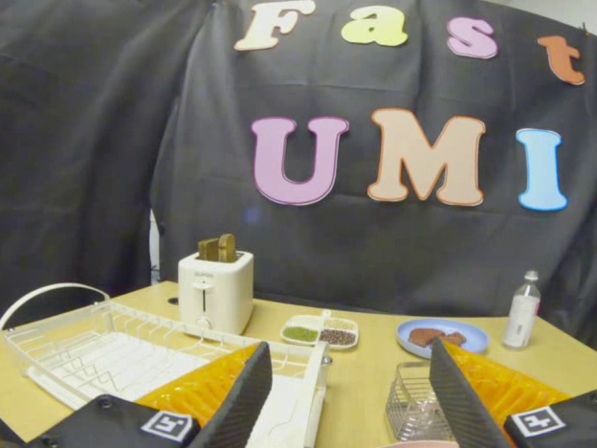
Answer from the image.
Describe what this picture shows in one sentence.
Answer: A gripper with orange and black fingers faces a table with a white toaster holding bread, a white dish rack, a wire basket, a blue plate of brown food and a bottle, in front of a black curtain with colorful letters.
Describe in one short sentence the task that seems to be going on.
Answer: The robot seems to be getting ready to handle food or kitchen items on a table.
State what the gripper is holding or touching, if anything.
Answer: Nothing that can be seen
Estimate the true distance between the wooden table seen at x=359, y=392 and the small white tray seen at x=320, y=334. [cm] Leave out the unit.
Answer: 21.7
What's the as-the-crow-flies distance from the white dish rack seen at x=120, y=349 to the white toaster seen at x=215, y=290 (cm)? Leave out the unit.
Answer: 22.2
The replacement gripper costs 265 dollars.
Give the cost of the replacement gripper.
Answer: 265 dollars
